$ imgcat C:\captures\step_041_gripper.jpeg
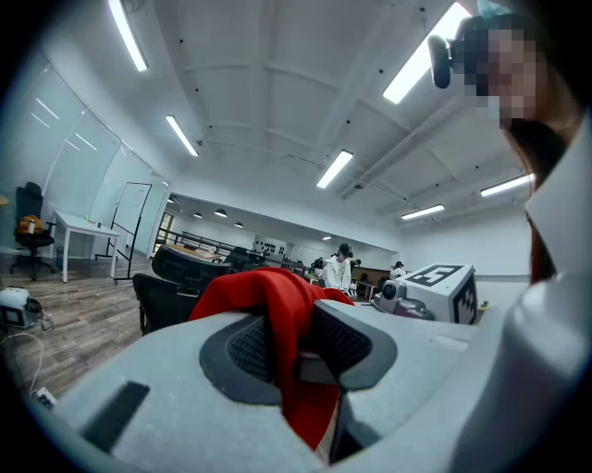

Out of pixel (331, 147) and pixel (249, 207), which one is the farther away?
pixel (249, 207)
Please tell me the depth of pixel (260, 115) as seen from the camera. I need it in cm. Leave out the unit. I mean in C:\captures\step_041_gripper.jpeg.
242
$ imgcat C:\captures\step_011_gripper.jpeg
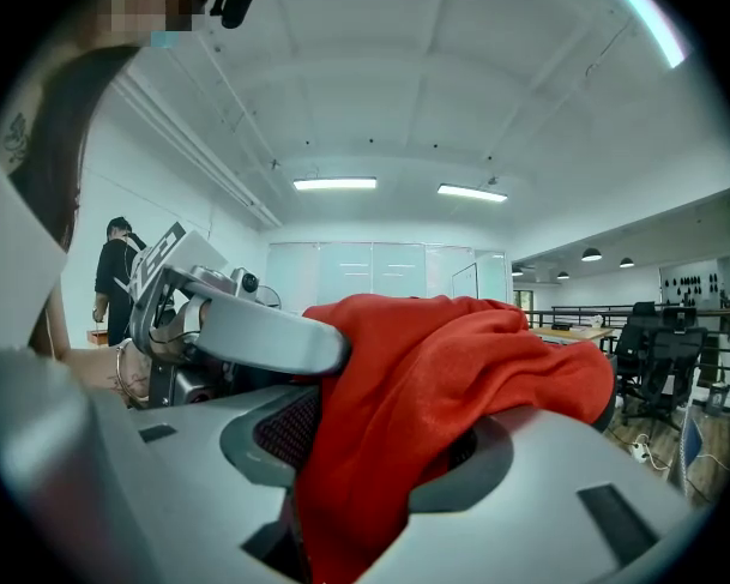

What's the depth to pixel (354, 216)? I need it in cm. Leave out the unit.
379
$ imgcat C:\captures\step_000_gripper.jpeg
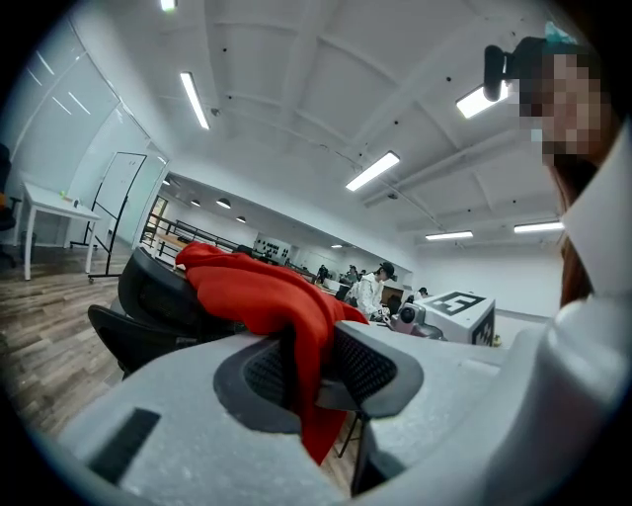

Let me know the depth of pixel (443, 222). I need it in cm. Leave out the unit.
362
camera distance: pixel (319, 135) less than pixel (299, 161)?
yes
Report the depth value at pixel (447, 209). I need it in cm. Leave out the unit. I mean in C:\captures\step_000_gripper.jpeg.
308
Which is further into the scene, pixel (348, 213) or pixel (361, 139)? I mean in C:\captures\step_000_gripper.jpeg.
pixel (348, 213)
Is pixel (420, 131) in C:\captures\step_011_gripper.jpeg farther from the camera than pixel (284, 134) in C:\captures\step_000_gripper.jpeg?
no
